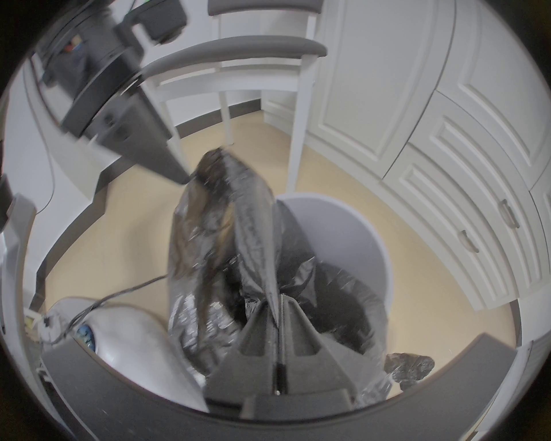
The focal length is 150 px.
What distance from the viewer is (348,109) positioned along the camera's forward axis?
432mm

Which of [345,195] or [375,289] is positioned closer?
[375,289]

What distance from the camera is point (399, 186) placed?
437 millimetres

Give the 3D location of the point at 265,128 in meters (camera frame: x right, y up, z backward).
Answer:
(-0.057, 0.553, -0.808)

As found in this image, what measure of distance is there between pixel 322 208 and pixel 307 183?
1.215ft

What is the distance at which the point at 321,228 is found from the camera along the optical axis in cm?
25.5

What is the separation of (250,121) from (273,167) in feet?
1.740

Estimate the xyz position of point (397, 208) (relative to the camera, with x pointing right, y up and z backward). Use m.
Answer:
(0.492, 0.049, -0.493)

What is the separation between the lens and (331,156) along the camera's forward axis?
631mm

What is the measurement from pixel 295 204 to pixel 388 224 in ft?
1.558

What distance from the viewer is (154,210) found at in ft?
1.607

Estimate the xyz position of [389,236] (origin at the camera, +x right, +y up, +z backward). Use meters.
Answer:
(0.412, -0.057, -0.456)

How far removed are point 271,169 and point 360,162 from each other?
371 millimetres

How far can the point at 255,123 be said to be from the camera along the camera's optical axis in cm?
85.5

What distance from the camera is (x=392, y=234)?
46.1 cm

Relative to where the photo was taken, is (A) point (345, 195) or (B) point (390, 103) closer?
(B) point (390, 103)

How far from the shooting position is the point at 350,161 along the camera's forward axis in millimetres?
567

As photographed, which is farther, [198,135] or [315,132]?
[198,135]

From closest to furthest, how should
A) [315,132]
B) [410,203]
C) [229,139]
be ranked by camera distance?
[410,203]
[315,132]
[229,139]

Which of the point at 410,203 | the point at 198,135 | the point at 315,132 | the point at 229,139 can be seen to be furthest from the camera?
the point at 198,135

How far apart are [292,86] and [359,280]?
342 millimetres

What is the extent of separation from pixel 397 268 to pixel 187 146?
1116 millimetres

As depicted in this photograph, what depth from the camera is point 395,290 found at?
0.358 metres
